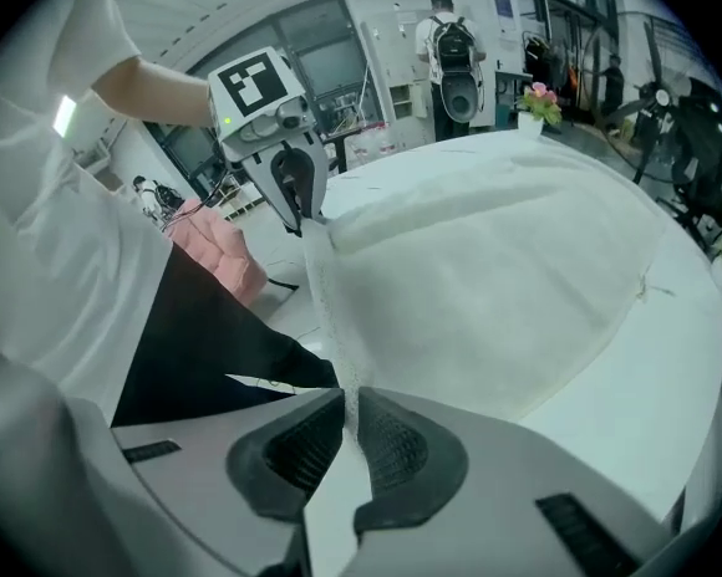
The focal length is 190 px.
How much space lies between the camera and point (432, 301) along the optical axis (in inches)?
6.14

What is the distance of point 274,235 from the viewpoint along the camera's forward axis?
193.0 centimetres

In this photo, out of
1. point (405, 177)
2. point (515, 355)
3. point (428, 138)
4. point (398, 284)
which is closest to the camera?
point (515, 355)

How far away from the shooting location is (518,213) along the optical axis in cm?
19.4

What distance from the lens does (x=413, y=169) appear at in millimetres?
323

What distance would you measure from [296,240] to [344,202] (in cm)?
156.3

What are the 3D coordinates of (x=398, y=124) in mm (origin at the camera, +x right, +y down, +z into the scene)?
(474, -1998, 1879)

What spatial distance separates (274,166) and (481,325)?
26.8 centimetres

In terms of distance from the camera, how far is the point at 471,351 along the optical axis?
0.405 feet

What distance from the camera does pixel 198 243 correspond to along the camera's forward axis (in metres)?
1.03

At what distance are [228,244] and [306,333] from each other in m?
0.71

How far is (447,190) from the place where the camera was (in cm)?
25.1

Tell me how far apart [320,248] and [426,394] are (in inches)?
6.51

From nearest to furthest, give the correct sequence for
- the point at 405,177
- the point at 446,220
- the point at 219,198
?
the point at 446,220 → the point at 405,177 → the point at 219,198

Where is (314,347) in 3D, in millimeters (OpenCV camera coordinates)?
(-263, 334, 1012)

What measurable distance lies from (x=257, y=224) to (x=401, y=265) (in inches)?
106.45

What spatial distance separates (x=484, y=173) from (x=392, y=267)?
0.27 m

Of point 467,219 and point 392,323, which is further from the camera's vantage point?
point 467,219

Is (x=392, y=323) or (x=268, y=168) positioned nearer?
(x=392, y=323)

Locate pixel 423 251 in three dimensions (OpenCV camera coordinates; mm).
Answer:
(66, -39, 192)

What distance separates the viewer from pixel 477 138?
372 millimetres

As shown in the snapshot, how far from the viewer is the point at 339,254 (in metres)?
0.23

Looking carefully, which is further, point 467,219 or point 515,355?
point 467,219
